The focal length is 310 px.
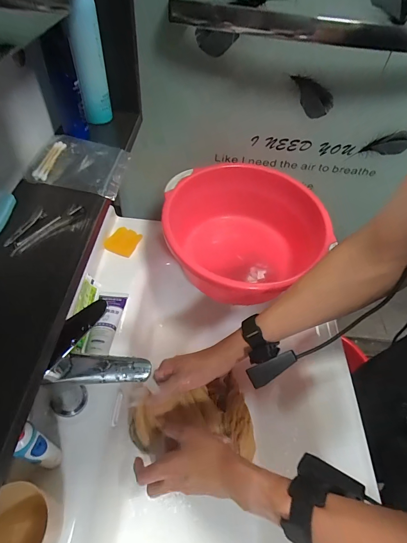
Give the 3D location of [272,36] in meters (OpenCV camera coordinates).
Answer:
(0.104, -0.352, 0.470)

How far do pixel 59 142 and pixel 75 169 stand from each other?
0.06 m

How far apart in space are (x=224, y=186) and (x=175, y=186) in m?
0.12

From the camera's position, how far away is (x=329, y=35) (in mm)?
445

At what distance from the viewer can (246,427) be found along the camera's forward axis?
53.2cm

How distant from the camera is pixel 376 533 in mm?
251

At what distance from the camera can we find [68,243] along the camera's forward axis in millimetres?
318

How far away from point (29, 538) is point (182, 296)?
448mm

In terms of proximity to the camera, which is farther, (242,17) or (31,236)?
(242,17)

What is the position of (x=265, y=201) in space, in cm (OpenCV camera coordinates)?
(13.8, -15.5, 69.4)

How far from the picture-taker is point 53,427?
44.6 centimetres

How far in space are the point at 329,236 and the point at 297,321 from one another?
0.773 feet

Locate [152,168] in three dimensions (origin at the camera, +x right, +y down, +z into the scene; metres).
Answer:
(-0.139, -0.281, 0.855)

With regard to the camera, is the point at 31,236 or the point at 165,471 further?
the point at 165,471

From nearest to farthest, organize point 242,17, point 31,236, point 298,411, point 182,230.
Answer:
1. point 31,236
2. point 242,17
3. point 298,411
4. point 182,230

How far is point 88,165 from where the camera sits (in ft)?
1.25

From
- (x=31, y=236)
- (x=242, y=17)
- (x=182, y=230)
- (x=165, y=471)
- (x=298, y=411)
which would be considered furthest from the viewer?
(x=182, y=230)

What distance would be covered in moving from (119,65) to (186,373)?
0.57 m

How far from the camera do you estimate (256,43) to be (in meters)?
0.48

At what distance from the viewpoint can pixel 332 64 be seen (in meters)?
0.51

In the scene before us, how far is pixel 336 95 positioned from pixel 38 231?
0.54 meters

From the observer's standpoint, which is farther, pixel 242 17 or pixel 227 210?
pixel 227 210

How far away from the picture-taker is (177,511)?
0.50 m
